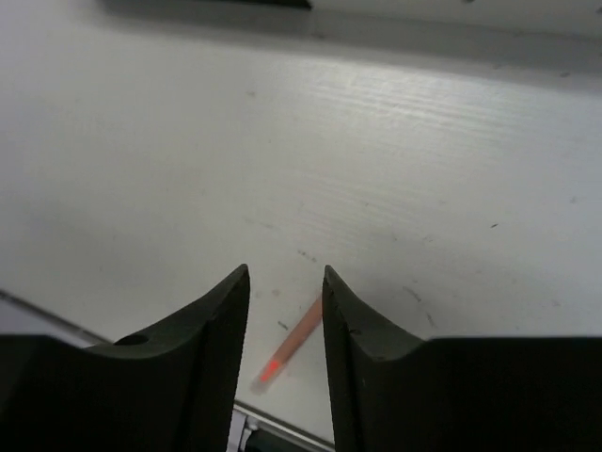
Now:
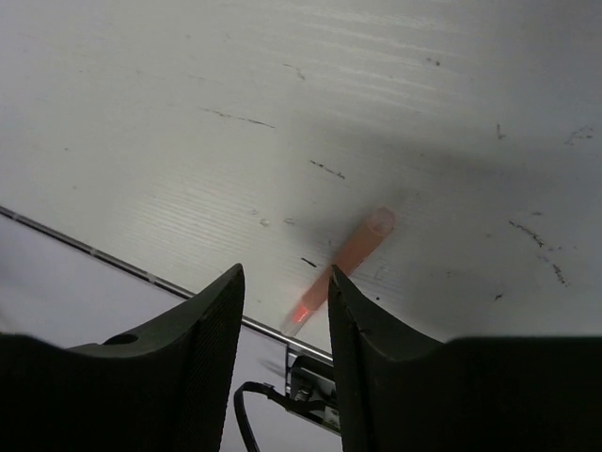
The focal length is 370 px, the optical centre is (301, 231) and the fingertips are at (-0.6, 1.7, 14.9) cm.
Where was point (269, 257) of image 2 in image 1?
[253, 323]
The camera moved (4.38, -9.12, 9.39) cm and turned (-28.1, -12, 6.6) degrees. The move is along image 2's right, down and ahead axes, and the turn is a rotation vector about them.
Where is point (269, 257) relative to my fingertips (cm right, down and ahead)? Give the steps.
In image 1: (253, 323)
Lens distortion: small
Without the rotation = (253, 323) rotated by (28.1, 12, -6.6) degrees = (332, 138)
Shift in y = 138 - 257 = -119 px
Pixels from centre = 138 - 231 = -93 px
Depth = (focal length * move down - pixels from centre * move ahead) / shift = (370 * (-9.12) - (-93) * 9.39) / (-119) = (-3374.4 - (-873.27)) / (-119) = -2501.13 / (-119) = 21.0 cm
Right of the camera = (x - centre x) * depth / focal length = (269 - 301) * 21.0 / 370 = -1.8 cm
Down from the camera = (y - centre y) * depth / focal length = (257 - 231) * 21.0 / 370 = 1.5 cm
Offset = (right, down, depth) - fingertips = (-1.8, 1.5, 21.0) - (-0.6, 1.7, 14.9) = (-1.2, -0.2, 6.1) cm
Would closing now pinch that exact spot? no
